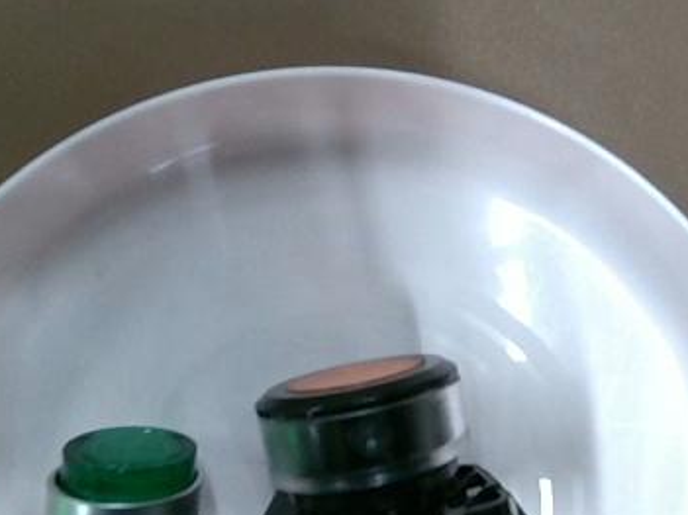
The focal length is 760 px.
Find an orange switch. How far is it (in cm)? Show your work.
Location: (363, 431)
Opposite edges: (264, 444), (460, 405)
Span in the image = sqrt((460 - 264)^2 + (444 - 405)^2) = 200 px
Real span ≈ 3.2 cm
Distance = focal length * real span / span in the image = 760 * 3.2 / 200 = 12.2 cm
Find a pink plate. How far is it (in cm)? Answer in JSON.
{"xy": [602, 284], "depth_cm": 15.3}
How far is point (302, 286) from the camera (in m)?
0.149
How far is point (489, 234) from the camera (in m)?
0.151
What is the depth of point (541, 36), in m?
0.156
